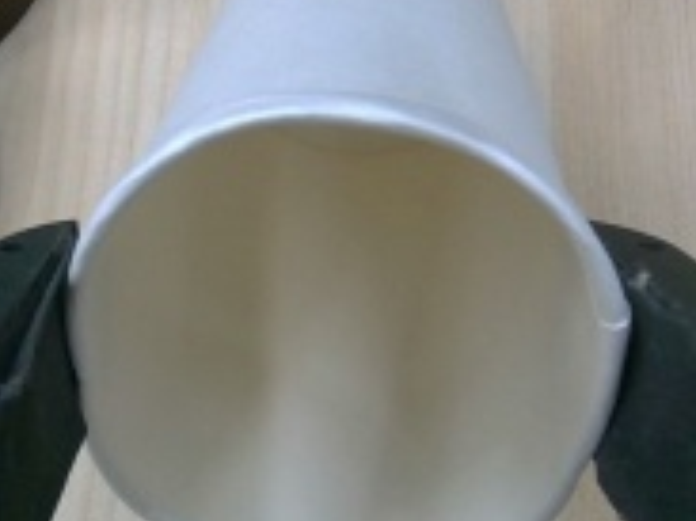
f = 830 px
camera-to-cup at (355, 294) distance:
0.120m
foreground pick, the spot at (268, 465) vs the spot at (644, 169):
the spot at (268, 465)
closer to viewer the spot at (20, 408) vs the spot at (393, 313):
the spot at (20, 408)
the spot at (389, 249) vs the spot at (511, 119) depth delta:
0.052m
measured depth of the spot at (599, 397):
0.081m
